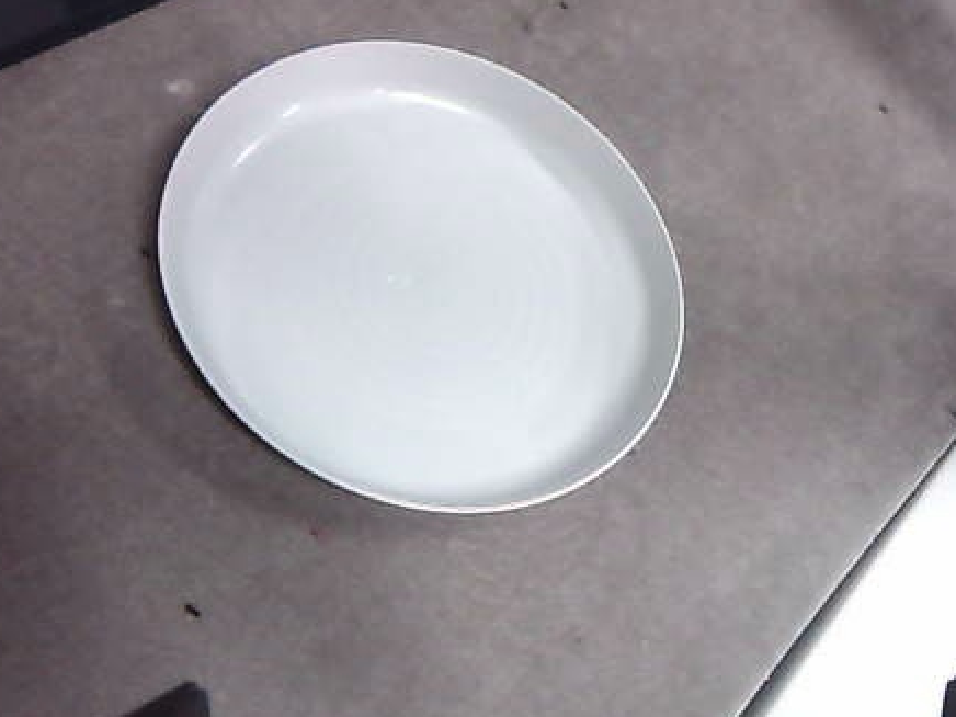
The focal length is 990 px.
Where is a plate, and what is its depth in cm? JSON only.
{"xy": [419, 268], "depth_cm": 36.6}
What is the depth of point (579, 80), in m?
0.430
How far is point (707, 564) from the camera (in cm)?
37.1
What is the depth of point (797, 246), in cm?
44.3
